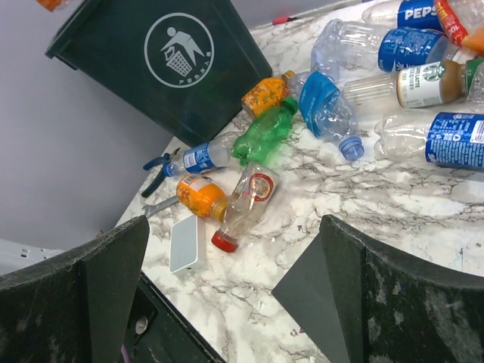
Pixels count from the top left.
<question>Would the fingertips overshoot the level of the blue-labelled bottle near 327,113 were the gripper moved 0.1 meters forward along its axis? Reply YES or NO.</question>
<answer>NO</answer>
<question>In the frame, are the gripper jaws left or right of the blue-labelled bottle near 327,113?</question>
<answer>left</answer>
<question>With respect to the blue-labelled bottle near 327,113, what is the relative position of the green bottle near 269,128 along the camera's left/right, up/down and forward/back axes? In meters, please. Roughly is fine.</question>
<answer>0.08 meters left, 0.01 meters down, 0.06 meters forward</answer>
